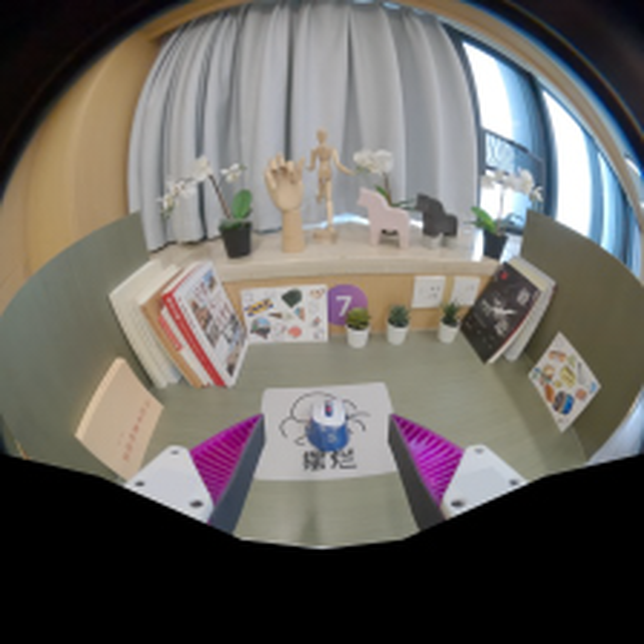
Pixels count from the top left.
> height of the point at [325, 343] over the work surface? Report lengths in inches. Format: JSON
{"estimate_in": 0.0}
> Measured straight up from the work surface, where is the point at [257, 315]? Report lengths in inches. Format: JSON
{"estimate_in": 3.1}
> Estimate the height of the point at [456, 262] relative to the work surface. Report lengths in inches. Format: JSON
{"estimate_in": 8.0}
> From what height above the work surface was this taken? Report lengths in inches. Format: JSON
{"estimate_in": 16.0}
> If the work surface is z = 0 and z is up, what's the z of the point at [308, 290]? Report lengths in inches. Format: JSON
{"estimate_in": 5.4}
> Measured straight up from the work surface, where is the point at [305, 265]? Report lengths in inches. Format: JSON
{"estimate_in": 7.9}
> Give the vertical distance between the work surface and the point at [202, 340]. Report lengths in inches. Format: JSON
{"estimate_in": 5.2}
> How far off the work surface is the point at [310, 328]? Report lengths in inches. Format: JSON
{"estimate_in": 1.5}
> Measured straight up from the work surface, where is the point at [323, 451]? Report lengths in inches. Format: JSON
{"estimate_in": 0.0}
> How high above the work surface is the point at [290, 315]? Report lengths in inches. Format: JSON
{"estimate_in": 2.9}
